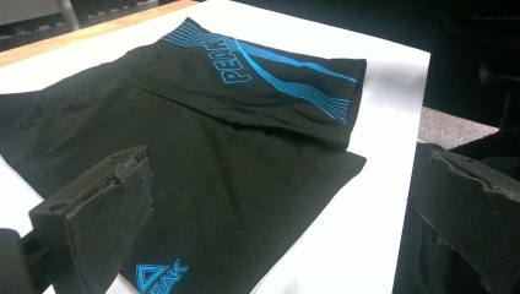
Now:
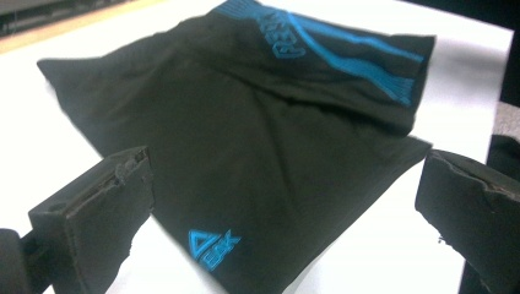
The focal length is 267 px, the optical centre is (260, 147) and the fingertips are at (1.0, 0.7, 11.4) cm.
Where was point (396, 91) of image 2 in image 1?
[334, 111]
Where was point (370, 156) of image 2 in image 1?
[313, 172]
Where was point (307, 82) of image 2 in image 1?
[252, 107]
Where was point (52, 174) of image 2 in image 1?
out of view
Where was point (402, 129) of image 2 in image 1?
[340, 146]
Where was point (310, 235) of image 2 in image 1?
[258, 255]
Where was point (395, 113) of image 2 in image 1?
[334, 132]
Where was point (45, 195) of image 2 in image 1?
out of view
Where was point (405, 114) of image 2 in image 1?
[342, 132]
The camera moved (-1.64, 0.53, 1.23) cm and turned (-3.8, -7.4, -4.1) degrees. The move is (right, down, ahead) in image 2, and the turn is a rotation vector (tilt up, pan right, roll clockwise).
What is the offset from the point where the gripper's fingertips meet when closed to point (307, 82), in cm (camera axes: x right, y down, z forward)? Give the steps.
Match in image 1: (252, 107)
Lens distortion: small
Corrected for the turn = (252, 107) rotated by (3.8, 7.4, 4.1) degrees = (290, 89)
Disparity in x = 290 - 307 = -17 px
Pixels from centre = 290 - 260 = 30 px
Depth = (focal length * move right - pixels from centre * move ahead) / disparity = (267 * (-1.64) - 30 * 1.23) / (-17) = (-437.88 - 36.9) / (-17) = -474.78 / (-17) = 27.9 cm
Right of the camera = (x - centre x) * depth / focal length = (307 - 260) * 27.9 / 267 = 4.9 cm
Down from the camera = (y - centre y) * depth / focal length = (82 - 147) * 27.9 / 267 = -6.8 cm
Offset = (right, down, depth) - fingertips = (4.9, -6.8, 27.9) - (1.0, 0.7, 11.4) = (3.9, -7.5, 16.5) cm
Would closing now pinch that exact spot? no
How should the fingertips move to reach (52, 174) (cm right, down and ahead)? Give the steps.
Match in image 1: out of view, so can't triangulate
Estimated depth ≈ 20.8 cm
Right of the camera ≈ -16.4 cm
Down from the camera ≈ 2.2 cm
Offset = (right, down, depth) - fingertips = (-16.4, 2.2, 20.8) - (1.0, 0.7, 11.4) = (-17.4, 1.5, 9.4) cm
Would closing now pinch that exact spot? no
